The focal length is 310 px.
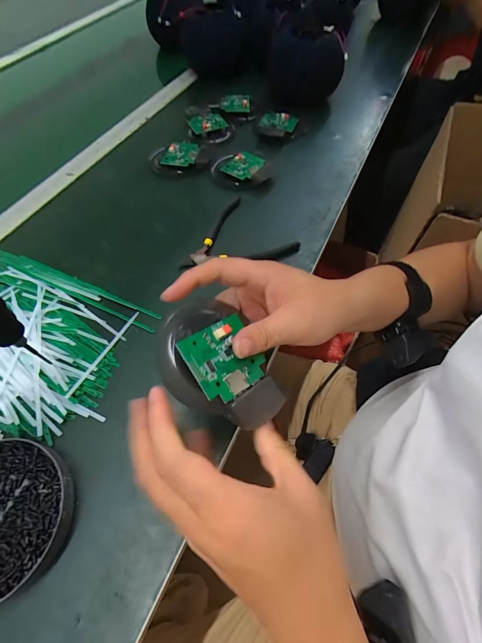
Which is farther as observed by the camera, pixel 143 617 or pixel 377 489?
pixel 377 489

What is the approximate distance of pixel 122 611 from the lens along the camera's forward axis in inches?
8.85

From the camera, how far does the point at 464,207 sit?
831 millimetres

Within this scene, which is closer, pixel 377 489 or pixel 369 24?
pixel 377 489

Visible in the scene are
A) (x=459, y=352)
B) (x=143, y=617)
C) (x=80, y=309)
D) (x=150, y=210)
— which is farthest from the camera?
(x=150, y=210)

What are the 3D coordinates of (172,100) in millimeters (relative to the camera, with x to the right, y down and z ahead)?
(-138, -446, 631)

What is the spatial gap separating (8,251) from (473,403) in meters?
0.536

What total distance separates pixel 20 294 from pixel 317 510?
38.5 cm

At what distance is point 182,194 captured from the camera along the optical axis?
0.451 meters

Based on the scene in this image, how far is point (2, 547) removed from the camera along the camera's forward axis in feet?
0.756

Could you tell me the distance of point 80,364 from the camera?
0.318m

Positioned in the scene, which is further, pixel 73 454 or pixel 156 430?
pixel 73 454

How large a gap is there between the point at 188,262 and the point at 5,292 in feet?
0.704

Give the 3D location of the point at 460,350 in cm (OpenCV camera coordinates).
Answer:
(18.4, 2.4, 26.2)

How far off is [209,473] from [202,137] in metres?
0.535

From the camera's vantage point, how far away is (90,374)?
31.2 cm

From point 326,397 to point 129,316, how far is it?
0.327 meters

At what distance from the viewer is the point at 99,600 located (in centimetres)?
22.9

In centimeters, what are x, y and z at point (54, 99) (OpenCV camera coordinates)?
(-65.6, -78.0, 110.1)

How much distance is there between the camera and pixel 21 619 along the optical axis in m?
0.220

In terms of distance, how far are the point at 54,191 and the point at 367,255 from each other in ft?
2.771

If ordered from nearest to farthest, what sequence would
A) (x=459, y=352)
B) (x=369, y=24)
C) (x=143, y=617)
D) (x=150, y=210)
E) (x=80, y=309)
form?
1. (x=143, y=617)
2. (x=459, y=352)
3. (x=80, y=309)
4. (x=150, y=210)
5. (x=369, y=24)

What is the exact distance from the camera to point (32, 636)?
0.217m
